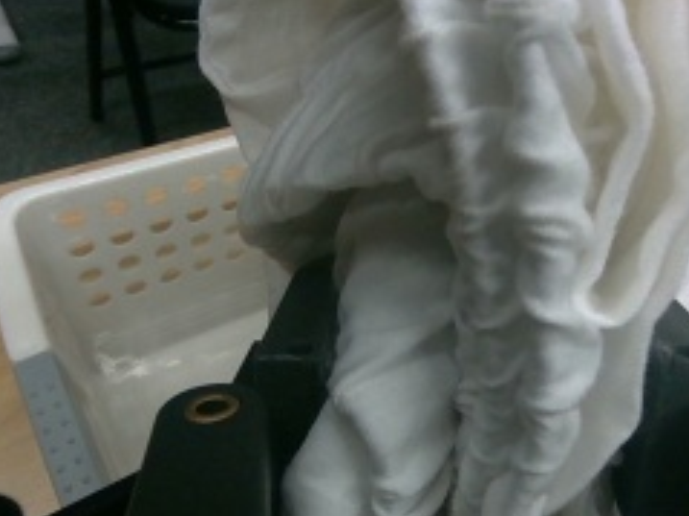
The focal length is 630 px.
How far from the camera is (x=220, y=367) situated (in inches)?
10.96

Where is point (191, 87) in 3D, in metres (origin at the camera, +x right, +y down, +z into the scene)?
(-0.295, -0.332, 1.280)

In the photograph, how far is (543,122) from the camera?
0.200ft

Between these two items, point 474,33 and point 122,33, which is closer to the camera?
point 474,33

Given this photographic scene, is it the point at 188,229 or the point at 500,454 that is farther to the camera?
the point at 188,229

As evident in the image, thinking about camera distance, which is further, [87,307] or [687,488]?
[87,307]

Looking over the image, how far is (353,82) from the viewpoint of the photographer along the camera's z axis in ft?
0.265

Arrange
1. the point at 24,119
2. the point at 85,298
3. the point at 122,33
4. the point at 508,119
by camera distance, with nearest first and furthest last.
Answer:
1. the point at 508,119
2. the point at 85,298
3. the point at 122,33
4. the point at 24,119

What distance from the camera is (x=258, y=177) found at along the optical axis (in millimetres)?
95

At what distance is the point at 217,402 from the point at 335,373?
0.049 ft

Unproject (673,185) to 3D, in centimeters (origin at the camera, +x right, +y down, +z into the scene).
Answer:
(3.6, -0.8, 6.5)

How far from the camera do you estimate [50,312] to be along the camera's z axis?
0.723 ft

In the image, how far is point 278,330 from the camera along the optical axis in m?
0.084

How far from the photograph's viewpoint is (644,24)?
63 mm

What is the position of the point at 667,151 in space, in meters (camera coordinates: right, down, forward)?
(0.035, -0.011, 0.064)

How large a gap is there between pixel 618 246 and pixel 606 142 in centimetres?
1.1

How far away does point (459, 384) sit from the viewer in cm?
7.6

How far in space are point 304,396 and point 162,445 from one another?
0.018 metres

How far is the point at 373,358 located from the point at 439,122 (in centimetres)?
3.0

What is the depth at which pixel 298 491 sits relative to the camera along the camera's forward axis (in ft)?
0.243

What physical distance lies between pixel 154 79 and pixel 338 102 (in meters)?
1.289

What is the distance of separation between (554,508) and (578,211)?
3.6 centimetres

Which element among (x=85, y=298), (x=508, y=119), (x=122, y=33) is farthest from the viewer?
(x=122, y=33)
